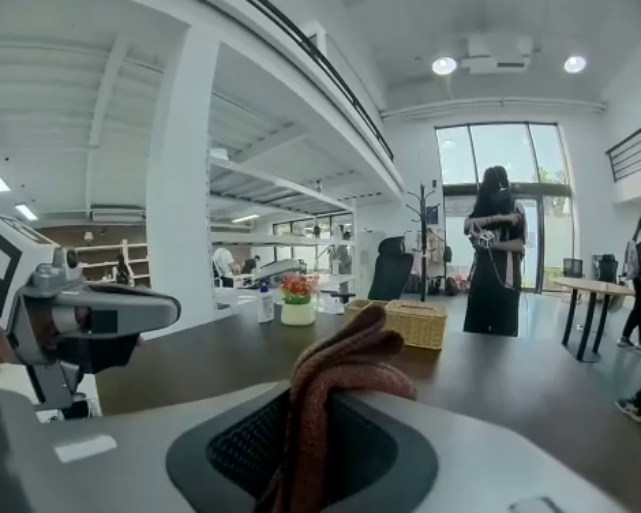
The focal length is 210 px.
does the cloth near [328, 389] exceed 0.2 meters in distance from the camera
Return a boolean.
False

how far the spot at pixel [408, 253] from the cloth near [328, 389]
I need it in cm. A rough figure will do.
Best guess: 162 centimeters.

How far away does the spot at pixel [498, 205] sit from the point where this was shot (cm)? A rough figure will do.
Looks like 116 centimeters.

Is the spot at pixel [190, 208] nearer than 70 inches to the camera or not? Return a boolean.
True

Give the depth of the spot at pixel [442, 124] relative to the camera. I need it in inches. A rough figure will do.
Close to 182 inches.

